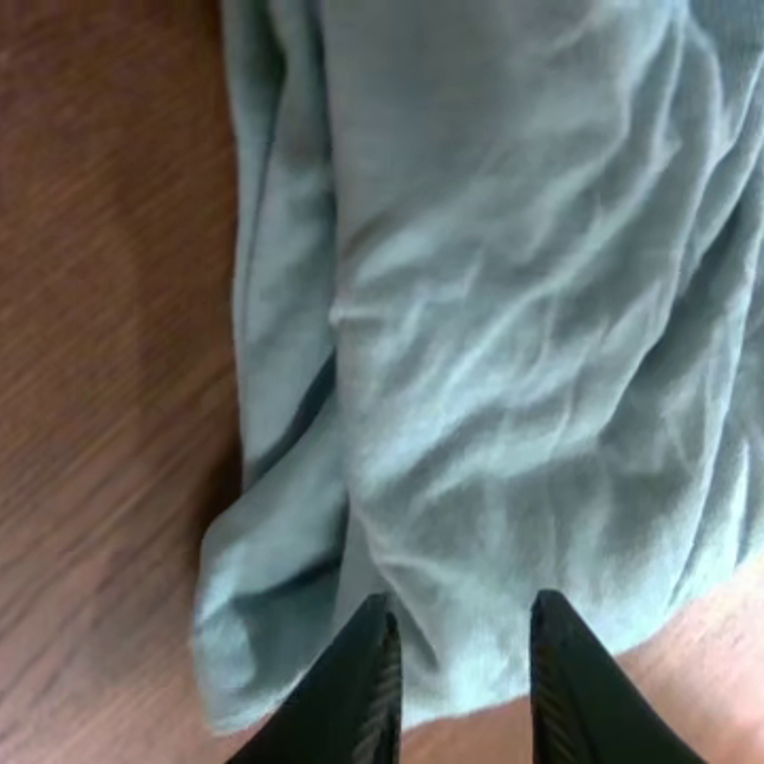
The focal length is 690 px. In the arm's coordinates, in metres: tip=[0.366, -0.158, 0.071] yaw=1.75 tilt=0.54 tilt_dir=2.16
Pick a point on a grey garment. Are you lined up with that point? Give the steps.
Grey garment: at (561, 431)
Spot straight below the gripper: (349, 501)
Offset right in the picture ≈ 0.048 m
Offset up in the picture ≈ 0.009 m
Picture right, in the arm's axes = (cos(yaw), sin(yaw)) = (cos(1.75), sin(1.75)) = (-0.178, 0.984)
Picture up, in the arm's axes = (-sin(yaw), cos(yaw)) = (-0.984, -0.178)
Move = offset right · picture right + offset up · picture up = 0.048 · (-0.178, 0.984) + 0.009 · (-0.984, -0.178) = (-0.017, 0.046) m
Goal = tip + move = (0.366, -0.158) + (-0.017, 0.046) = (0.349, -0.112) m
Distance to move = √((-0.017)² + 0.046²) = 0.049 m
Lined up (within 0.02 m)? 0.049 ≥ 0.02, so no
